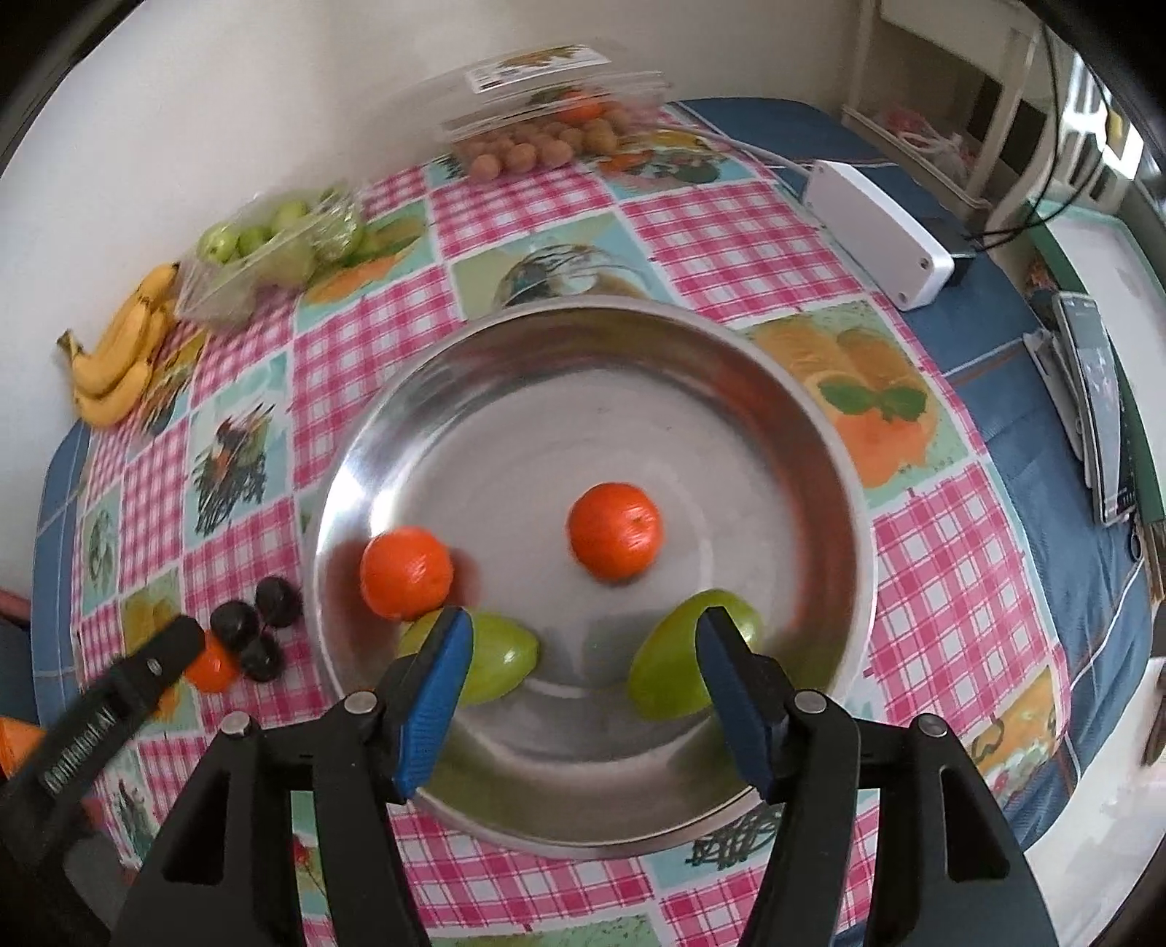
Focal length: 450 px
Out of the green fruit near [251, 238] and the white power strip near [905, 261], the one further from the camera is the green fruit.
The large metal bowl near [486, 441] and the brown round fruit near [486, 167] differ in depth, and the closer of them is the large metal bowl.
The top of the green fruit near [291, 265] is 1.7 inches above the table.
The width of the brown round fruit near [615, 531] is 1.4 inches.
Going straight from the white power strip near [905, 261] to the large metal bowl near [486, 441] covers 10.5 inches.
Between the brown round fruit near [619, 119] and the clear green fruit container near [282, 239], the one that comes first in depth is the clear green fruit container.
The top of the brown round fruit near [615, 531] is 1.1 inches above the table.
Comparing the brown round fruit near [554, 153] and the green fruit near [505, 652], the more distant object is the brown round fruit.
